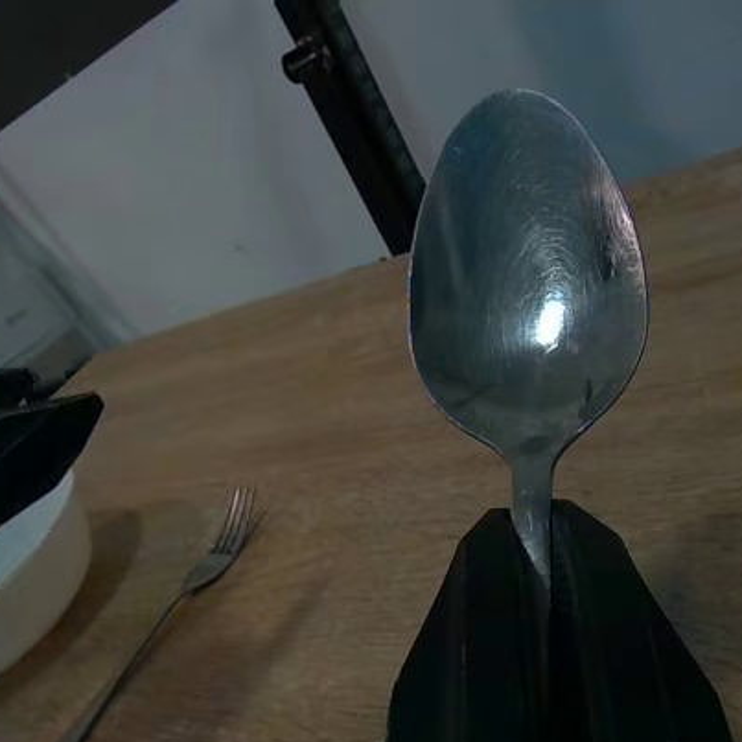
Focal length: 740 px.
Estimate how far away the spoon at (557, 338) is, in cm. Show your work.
Actual size ≈ 3.9 cm
Edge pixels: (409, 338), (645, 338)
Size in pixels = 645 - 409 = 236 px
Distance = focal length × actual size / size in pixels = 740 × 3.9 / 236 = 12.2 cm
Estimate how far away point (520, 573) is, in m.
0.087
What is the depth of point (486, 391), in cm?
12.2
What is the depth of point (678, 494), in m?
0.242
